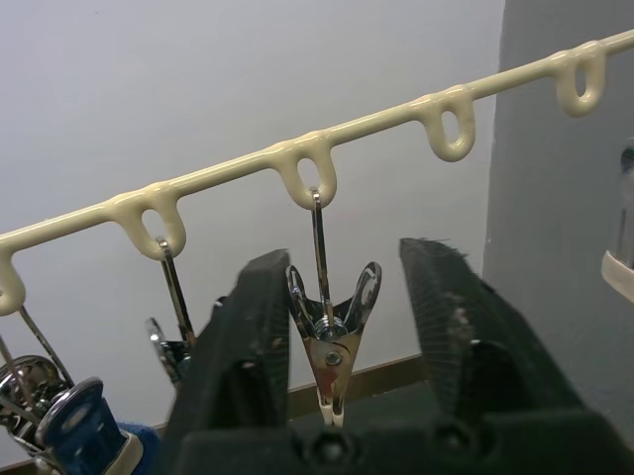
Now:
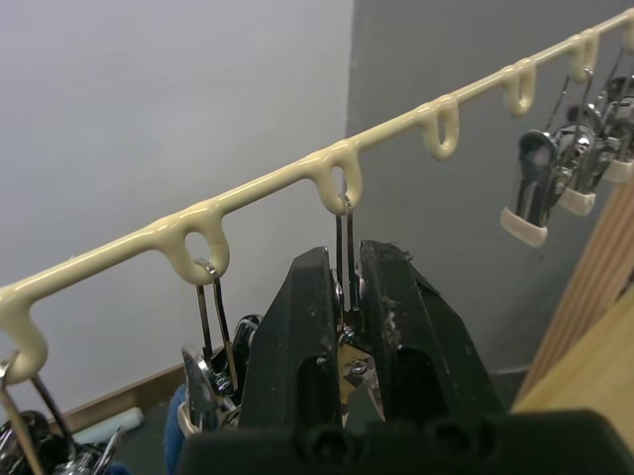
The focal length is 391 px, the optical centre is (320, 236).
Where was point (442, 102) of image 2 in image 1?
moved
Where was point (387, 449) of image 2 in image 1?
on the gripper
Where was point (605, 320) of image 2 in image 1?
out of view
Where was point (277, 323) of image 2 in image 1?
on the gripper
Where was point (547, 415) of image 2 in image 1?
on the gripper
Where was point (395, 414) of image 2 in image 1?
on the gripper
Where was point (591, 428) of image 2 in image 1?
on the gripper
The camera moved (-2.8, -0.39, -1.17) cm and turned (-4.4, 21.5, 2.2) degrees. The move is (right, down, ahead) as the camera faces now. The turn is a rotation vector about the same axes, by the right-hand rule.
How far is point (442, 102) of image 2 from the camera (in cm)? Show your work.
In image 1: it moved, so can't triangulate
Estimated depth ≈ 13.9 cm
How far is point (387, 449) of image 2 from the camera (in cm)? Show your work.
In image 1: it moves with the camera, so can't triangulate
Estimated depth ≈ 4.7 cm
